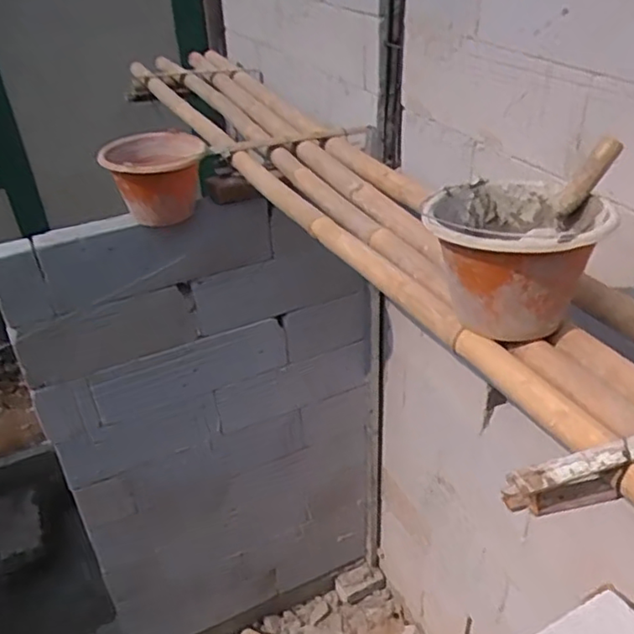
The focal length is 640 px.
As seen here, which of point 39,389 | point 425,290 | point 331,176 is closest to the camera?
point 425,290

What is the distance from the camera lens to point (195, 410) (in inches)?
86.90

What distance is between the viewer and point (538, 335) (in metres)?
0.94

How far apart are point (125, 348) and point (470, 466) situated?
114.5 cm

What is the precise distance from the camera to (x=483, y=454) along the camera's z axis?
1.94 metres

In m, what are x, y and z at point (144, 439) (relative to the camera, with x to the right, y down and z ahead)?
(-0.584, 0.414, 2.176)

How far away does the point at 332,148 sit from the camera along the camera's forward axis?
6.320ft

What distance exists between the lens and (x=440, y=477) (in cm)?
226.8

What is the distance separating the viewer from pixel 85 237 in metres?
1.74

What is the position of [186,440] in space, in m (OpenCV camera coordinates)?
(-0.467, 0.443, 2.295)

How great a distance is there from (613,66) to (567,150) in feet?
0.70

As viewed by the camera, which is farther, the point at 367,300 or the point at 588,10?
the point at 367,300

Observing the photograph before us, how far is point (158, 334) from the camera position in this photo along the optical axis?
199.3 cm

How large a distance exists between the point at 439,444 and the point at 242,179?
1.10 m

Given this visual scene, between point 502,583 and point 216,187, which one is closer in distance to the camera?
point 216,187

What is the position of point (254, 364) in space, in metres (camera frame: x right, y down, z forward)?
(-0.215, 0.163, 2.210)

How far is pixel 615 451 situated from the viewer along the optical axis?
72.9 cm

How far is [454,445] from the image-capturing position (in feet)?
6.88

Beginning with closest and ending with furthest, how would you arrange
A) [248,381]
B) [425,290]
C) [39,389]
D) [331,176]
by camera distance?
1. [425,290]
2. [331,176]
3. [39,389]
4. [248,381]

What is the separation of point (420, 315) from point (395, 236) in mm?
343

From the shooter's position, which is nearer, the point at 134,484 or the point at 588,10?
the point at 588,10

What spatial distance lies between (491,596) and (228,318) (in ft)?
4.21

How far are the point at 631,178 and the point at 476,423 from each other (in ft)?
3.19
